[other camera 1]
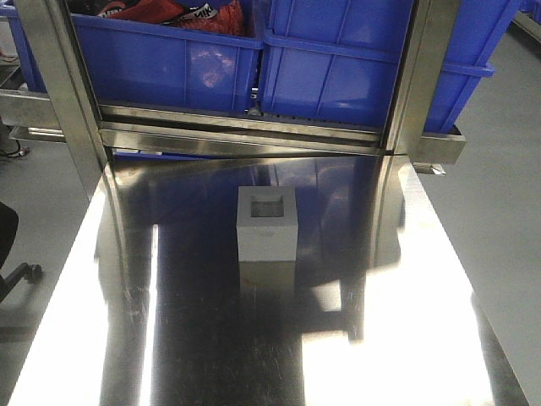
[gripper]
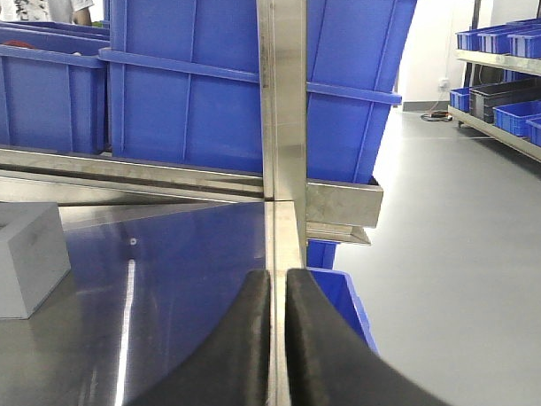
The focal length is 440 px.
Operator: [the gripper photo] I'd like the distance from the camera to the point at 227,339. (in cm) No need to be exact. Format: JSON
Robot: {"answer_cm": 8}
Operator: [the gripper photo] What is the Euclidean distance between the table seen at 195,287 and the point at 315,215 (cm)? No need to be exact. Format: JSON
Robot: {"answer_cm": 32}
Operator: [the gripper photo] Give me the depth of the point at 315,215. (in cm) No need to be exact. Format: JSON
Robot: {"answer_cm": 72}
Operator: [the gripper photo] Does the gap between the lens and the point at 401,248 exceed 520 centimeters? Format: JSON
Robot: {"answer": false}
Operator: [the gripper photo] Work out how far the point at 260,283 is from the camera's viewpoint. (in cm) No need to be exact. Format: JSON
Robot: {"answer_cm": 11}
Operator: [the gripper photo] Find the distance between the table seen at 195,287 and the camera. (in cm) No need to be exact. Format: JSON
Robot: {"answer_cm": 45}
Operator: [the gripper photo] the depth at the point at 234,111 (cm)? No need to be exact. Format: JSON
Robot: {"answer_cm": 70}
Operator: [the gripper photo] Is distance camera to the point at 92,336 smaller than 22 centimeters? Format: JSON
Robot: {"answer": false}
